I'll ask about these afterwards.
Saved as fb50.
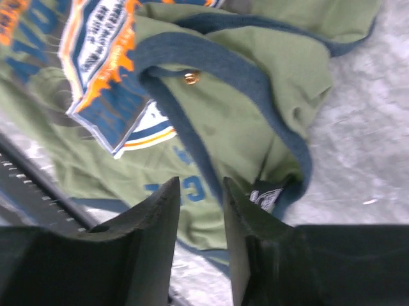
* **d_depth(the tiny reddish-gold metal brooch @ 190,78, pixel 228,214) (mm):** 67
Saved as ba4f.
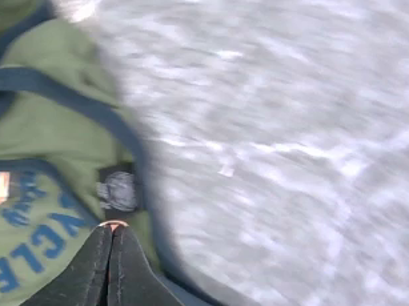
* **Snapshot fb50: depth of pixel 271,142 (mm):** 189
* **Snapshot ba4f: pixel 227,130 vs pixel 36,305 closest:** pixel 36,305
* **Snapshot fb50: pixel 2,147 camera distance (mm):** 304
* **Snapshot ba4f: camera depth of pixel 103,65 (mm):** 376
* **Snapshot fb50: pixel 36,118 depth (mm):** 225
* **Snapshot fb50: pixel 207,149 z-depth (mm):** 203
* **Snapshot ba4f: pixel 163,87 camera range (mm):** 381
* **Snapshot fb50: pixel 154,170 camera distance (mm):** 236
